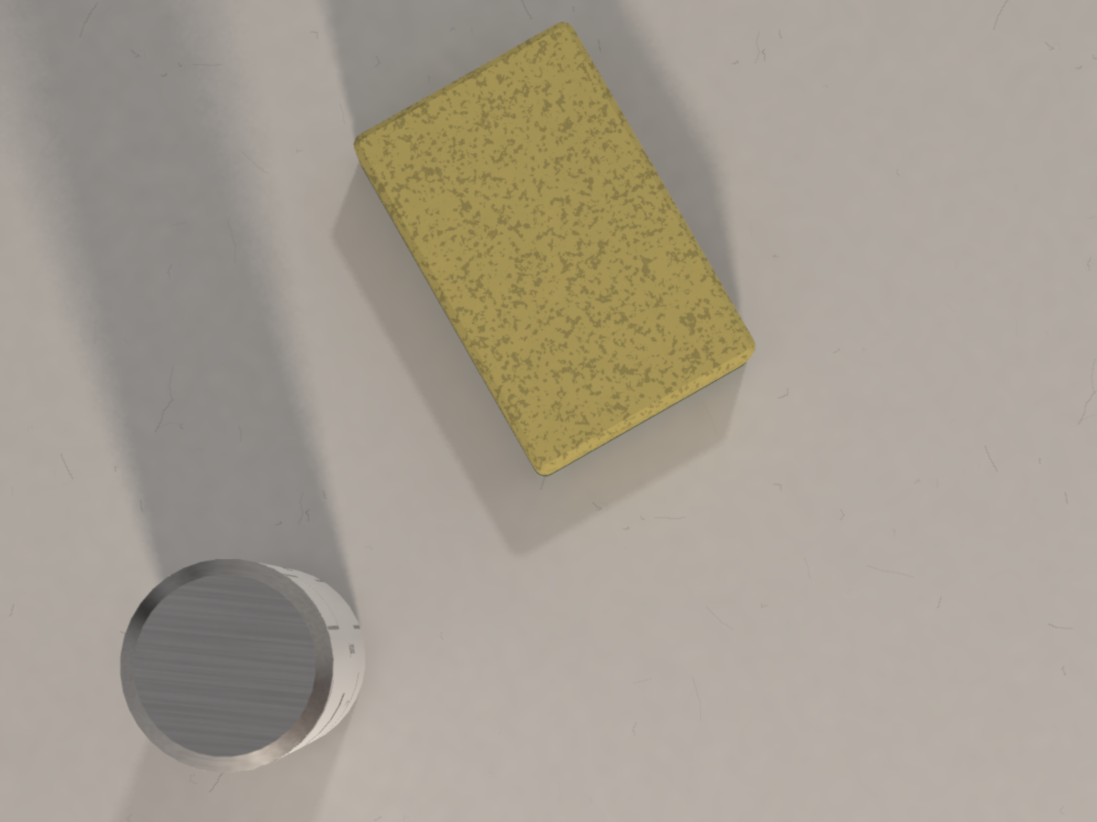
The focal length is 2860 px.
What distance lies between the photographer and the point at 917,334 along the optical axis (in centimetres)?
84.7

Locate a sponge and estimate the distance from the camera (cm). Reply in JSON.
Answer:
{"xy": [554, 248], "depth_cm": 81.7}

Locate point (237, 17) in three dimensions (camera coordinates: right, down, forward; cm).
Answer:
(-9.3, -11.7, 85.3)

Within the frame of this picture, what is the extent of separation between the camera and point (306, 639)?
0.706 meters

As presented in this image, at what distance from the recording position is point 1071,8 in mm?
854

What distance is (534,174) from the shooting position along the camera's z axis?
819mm

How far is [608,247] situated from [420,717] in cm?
14.9

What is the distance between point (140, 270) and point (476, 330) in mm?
107

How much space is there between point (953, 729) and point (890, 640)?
0.032 m

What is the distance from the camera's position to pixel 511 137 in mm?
820

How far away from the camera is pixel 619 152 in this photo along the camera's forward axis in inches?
32.26

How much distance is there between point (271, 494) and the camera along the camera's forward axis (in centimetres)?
84.3

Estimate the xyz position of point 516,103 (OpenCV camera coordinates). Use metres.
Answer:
(-0.009, -0.088, 0.820)

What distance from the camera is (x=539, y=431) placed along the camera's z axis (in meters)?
0.814

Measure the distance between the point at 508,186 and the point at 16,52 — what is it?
15.7cm
